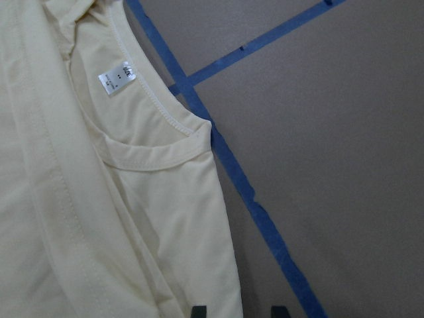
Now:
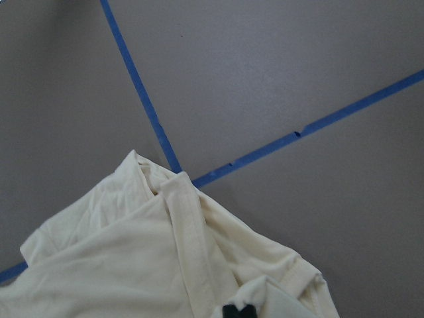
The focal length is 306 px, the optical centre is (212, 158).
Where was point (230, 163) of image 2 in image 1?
[241, 48]
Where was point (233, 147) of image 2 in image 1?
[243, 28]
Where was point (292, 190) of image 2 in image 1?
[328, 69]
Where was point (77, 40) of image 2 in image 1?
out of view
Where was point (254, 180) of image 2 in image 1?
[275, 63]
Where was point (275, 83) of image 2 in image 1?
out of view
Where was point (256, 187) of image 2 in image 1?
[279, 71]
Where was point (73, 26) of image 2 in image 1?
out of view
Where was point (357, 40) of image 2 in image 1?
out of view
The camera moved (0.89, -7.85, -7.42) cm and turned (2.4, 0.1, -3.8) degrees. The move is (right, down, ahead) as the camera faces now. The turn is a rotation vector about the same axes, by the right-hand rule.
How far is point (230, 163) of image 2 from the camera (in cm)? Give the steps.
Same point in image 1: (241, 48)
Lens distortion: small
With the camera's turn undone = (241, 48) rotated by (-2.4, -0.1, 3.8) degrees = (247, 64)
Disparity in y = 64 - 163 = -99 px
Pixels from centre = 64 - 158 = -94 px
Depth = (focal length * move down - pixels from centre * move ahead) / disparity = (306 * (-7.85) - (-94) * (-7.42)) / (-99) = (-2402.1 - 697.48) / (-99) = -3099.58 / (-99) = 31.3 cm
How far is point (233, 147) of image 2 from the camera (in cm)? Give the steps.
Same point in image 1: (243, 28)
Lens distortion: small
With the camera's turn undone = (243, 28) rotated by (-2.4, -0.1, 3.8) degrees = (250, 45)
Disparity in y = 45 - 147 = -102 px
Pixels from centre = 45 - 158 = -113 px
Depth = (focal length * move down - pixels from centre * move ahead) / disparity = (306 * (-7.85) - (-113) * (-7.42)) / (-102) = (-2402.1 - 838.46) / (-102) = -3240.56 / (-102) = 31.8 cm
